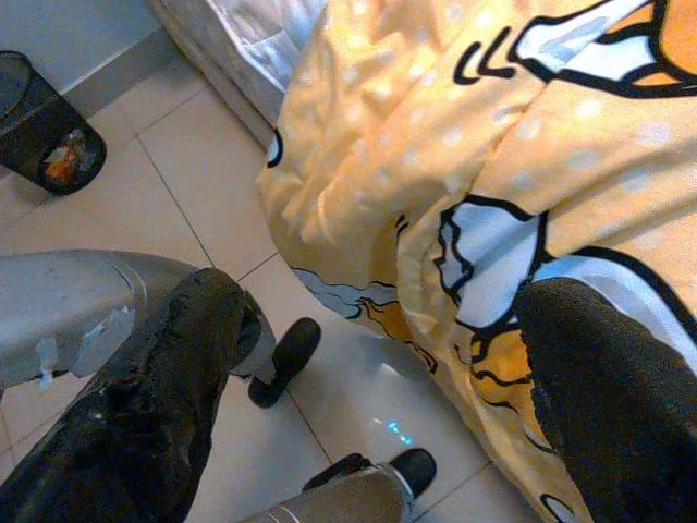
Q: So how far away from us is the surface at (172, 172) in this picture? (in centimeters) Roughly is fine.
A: approximately 105 cm
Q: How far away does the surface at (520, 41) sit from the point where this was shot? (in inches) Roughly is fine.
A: approximately 9 in
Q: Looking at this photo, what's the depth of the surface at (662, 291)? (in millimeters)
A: approximately 196 mm
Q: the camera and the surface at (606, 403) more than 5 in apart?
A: no
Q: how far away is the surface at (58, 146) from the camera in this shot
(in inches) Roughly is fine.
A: approximately 40 in
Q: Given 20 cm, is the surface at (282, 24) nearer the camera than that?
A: no
